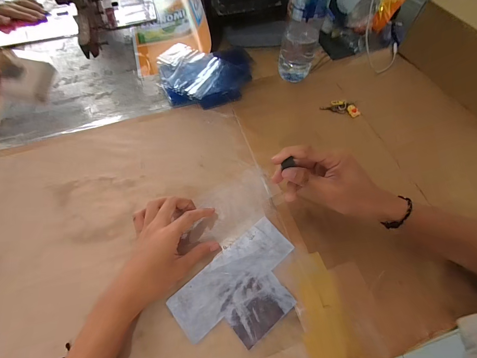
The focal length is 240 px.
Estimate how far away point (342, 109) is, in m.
0.437
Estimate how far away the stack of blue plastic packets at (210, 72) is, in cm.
46.6
